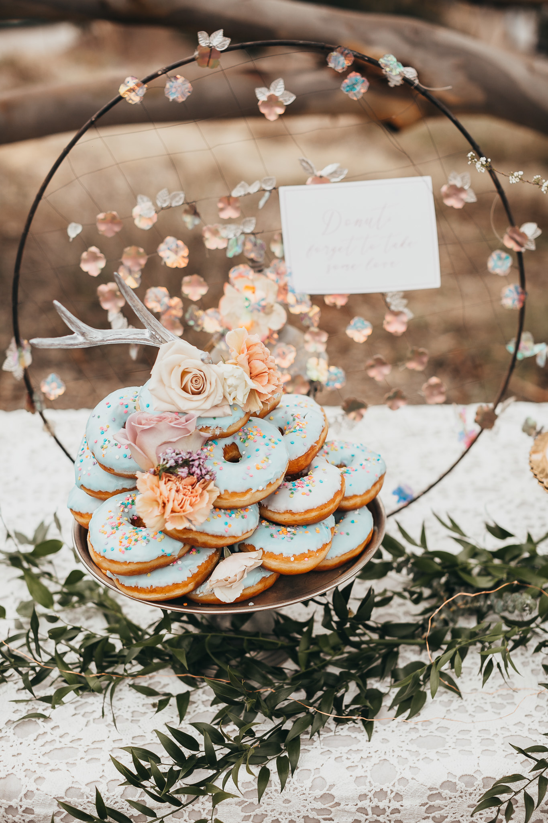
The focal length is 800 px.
Prompt: Which of these is closer to the viewer: the white sign card or the silver cake stand?
1: the silver cake stand
2: the white sign card
Response: 1

Prompt: I want to know how far the peach carnation @ <173, 500> is from the camera.
1: 59.8 centimetres
2: 129.0 centimetres
Response: 1

Prompt: Distance, the white sign card @ <361, 236> to the silver cake stand @ <269, 596>?
1: 62.5 centimetres
2: 106.4 centimetres
3: 36.7 centimetres
4: 181.2 centimetres
Response: 3

